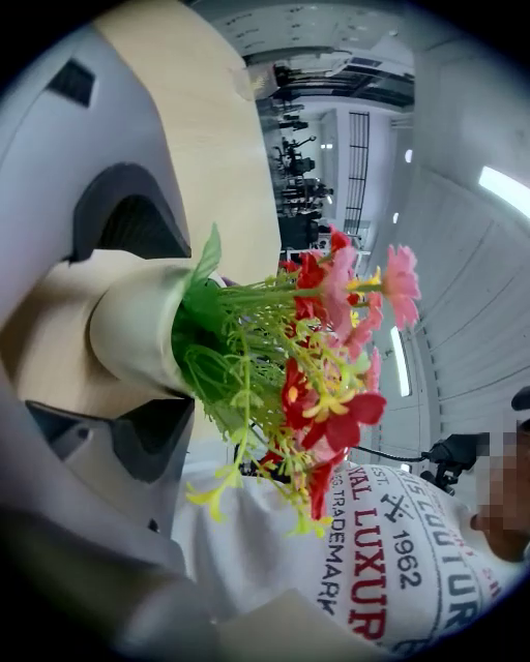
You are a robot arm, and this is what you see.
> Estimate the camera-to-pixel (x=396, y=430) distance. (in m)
2.20 m.
